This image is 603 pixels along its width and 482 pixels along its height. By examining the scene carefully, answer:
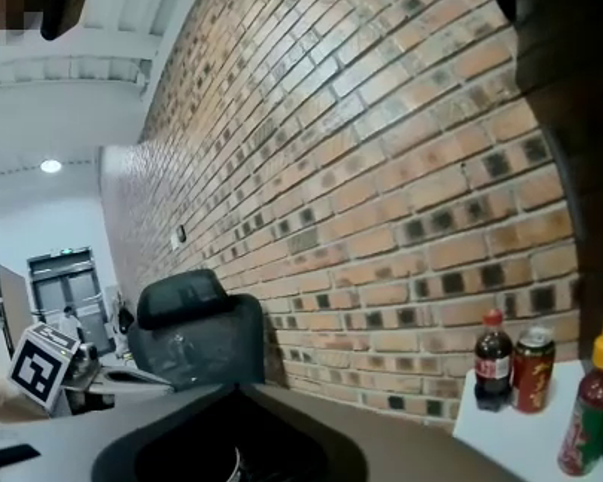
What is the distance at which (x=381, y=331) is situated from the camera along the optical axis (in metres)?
0.531

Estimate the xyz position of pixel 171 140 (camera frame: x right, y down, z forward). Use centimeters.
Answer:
(-69.5, -59.8, 108.8)

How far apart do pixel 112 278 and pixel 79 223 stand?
1639mm

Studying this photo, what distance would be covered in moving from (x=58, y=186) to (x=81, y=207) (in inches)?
33.29

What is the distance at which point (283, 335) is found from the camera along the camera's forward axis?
74.7 centimetres

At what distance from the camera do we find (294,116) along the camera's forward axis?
0.600 m

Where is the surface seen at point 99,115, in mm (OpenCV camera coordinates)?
(-1418, -1026, 1143)

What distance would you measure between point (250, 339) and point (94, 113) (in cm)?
191.3

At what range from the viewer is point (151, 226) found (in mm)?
1535

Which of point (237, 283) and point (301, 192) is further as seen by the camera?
point (237, 283)

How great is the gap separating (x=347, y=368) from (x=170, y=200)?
49.97 inches

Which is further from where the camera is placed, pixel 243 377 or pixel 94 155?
pixel 94 155

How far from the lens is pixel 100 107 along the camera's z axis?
3.681 ft

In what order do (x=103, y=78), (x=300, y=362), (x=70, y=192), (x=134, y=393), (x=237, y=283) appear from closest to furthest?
(x=134, y=393) → (x=300, y=362) → (x=237, y=283) → (x=103, y=78) → (x=70, y=192)

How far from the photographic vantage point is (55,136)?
990 mm

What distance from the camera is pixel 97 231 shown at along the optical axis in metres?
3.972

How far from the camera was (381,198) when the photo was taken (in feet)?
1.643
